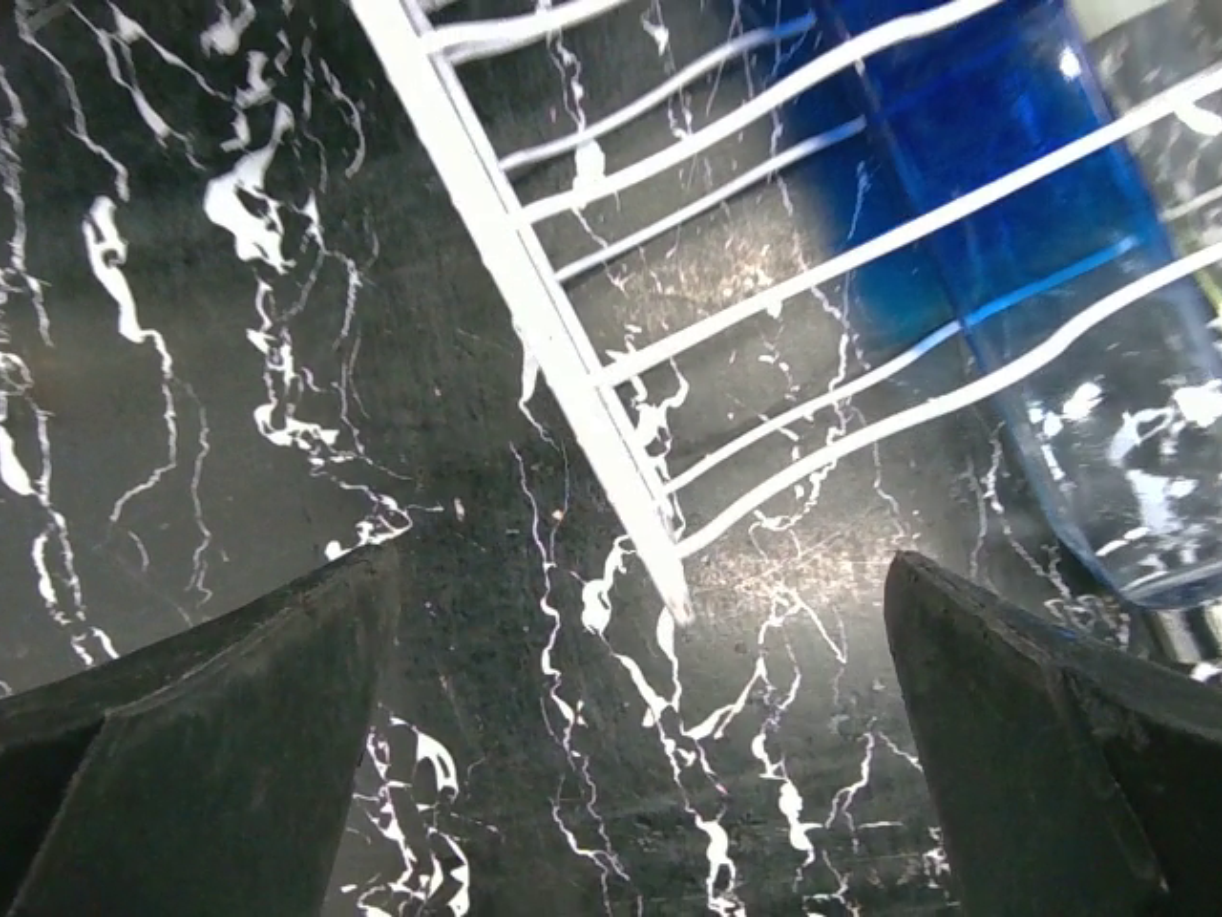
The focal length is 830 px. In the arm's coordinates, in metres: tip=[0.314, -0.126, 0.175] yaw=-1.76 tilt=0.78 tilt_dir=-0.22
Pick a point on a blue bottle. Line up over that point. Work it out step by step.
Blue bottle: at (1129, 428)
Where the gripper would land: (633, 474)
Offset right in the image ≈ 0.146 m
Offset up in the image ≈ 0.020 m
Image right, in the arm's axes = (cos(yaw), sin(yaw)) = (cos(-1.76), sin(-1.76)) = (-0.188, -0.982)
Image up, in the arm's axes = (-sin(yaw), cos(yaw)) = (0.982, -0.188)
Move = offset right × image right + offset up × image up = 0.146 × (-0.188, -0.982) + 0.020 × (0.982, -0.188) = (-0.008, -0.147) m
New position = tip + move = (0.314, -0.126) + (-0.008, -0.147) = (0.306, -0.273) m
Length of the move = √((-0.008)² + (-0.147)²) = 0.147 m
Lined up before moving (within 0.02 m)? 0.147 ≥ 0.02, so no
